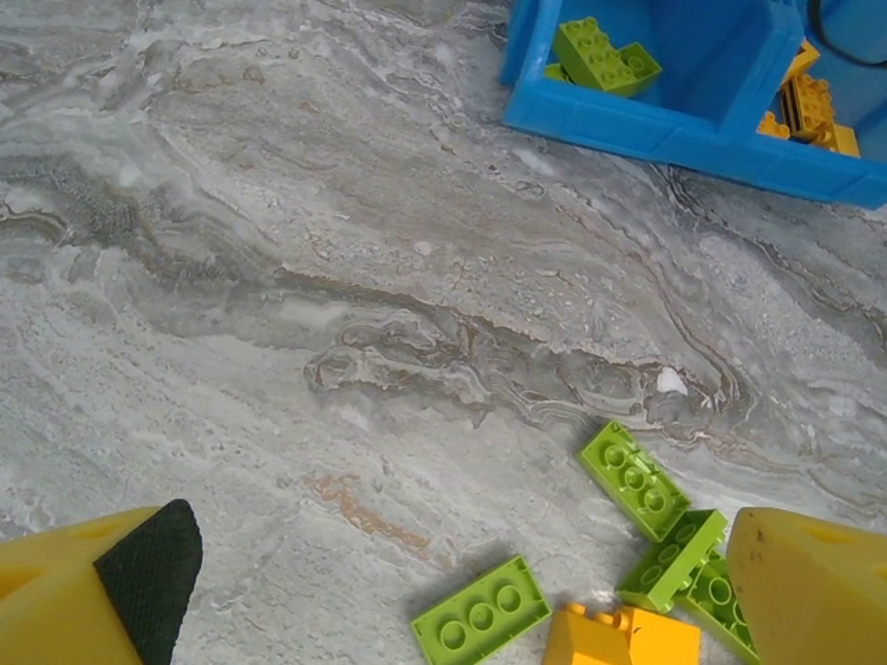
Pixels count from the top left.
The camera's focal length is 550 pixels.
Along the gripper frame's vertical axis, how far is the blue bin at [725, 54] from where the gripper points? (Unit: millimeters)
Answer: 85 up
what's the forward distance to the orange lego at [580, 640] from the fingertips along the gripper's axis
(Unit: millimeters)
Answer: 98
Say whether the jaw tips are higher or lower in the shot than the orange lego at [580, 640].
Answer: higher
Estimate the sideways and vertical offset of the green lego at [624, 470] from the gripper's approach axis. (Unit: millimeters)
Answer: 95 to the right; 131 down
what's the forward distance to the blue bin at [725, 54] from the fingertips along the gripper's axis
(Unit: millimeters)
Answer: 346
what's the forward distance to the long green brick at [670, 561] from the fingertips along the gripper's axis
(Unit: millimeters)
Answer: 132
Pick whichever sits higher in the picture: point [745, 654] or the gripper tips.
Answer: the gripper tips
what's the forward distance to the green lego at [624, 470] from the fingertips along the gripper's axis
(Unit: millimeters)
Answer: 176
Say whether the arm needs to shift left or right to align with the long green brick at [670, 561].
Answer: right
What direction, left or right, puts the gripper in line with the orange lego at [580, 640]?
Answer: right
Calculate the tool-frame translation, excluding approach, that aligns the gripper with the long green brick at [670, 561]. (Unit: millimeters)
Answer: 110 to the right; 154 down
